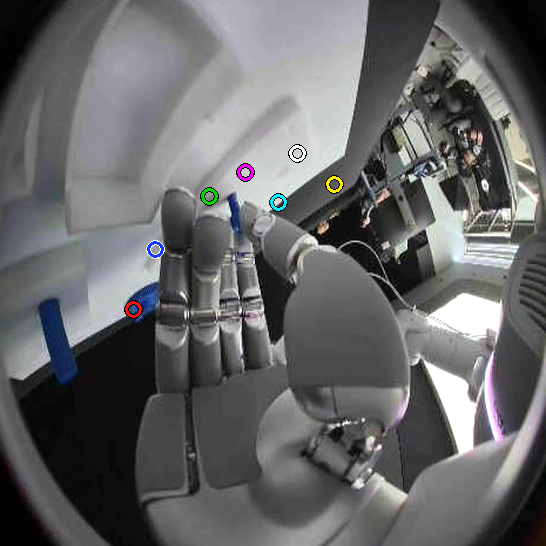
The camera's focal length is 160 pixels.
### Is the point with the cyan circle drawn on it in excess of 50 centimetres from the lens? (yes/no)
No

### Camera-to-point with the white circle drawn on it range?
Approximately 12.6 centimetres

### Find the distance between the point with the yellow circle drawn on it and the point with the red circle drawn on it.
Approximately 45.1 centimetres

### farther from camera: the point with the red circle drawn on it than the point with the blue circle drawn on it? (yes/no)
Yes

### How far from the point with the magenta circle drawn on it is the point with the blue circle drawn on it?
Approximately 9.9 centimetres

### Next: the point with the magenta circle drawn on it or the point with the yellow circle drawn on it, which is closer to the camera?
The point with the magenta circle drawn on it

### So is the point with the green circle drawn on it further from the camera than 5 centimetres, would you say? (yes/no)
Yes

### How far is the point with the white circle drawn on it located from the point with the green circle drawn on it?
Approximately 8.3 centimetres

